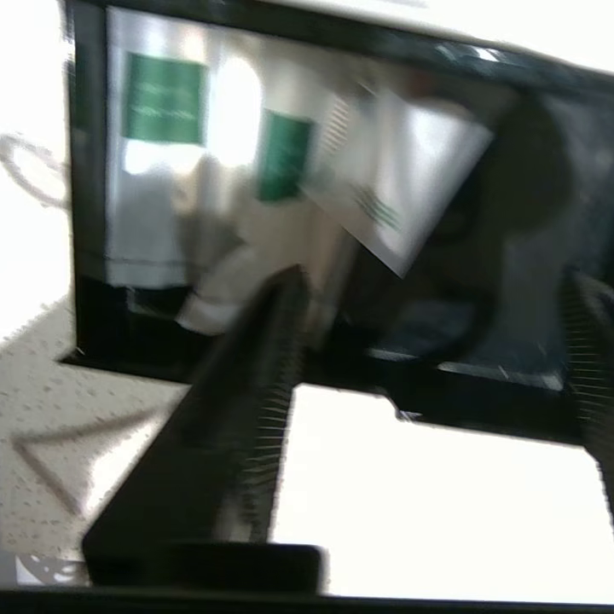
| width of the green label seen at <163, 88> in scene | 1.0 inches |
